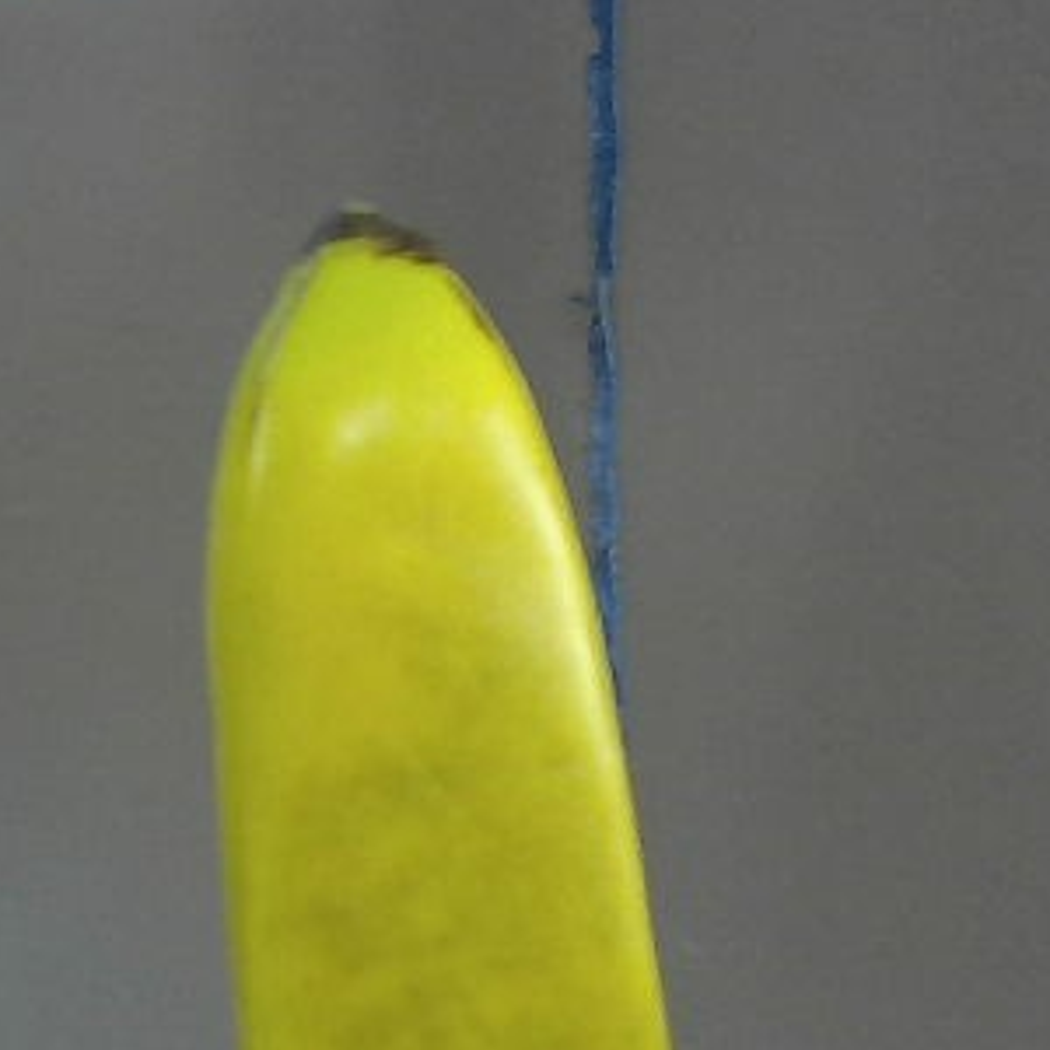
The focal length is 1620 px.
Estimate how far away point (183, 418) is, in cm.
46.4
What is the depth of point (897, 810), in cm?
36.9
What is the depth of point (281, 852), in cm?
12.8
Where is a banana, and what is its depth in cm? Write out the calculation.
Position in the image: (442, 964)
Opposite edges: (216, 730), (610, 692)
Size in pixels = sqrt((610 - 216)**2 + (730 - 692)**2) = 396 px
Actual size ~ 3.3 cm
Distance = focal length * actual size / size in pixels = 1620 * 3.3 / 396 = 13.5 cm
